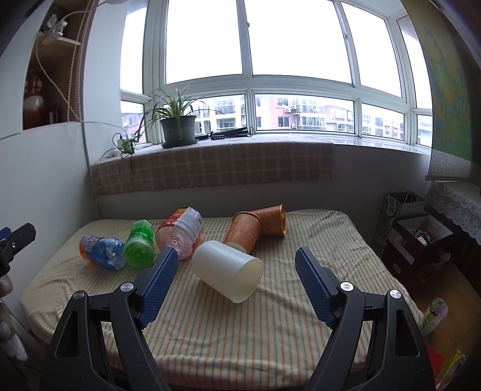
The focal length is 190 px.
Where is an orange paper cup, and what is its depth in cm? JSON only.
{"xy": [246, 228], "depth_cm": 34.2}
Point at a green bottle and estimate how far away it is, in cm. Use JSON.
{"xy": [139, 250], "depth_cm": 30.6}
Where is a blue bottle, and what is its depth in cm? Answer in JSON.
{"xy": [105, 251], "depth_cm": 28.5}
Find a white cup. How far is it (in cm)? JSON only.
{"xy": [233, 272], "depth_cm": 22.3}
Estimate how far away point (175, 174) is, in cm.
58.1
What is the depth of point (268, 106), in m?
1.193
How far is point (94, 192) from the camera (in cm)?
60.6
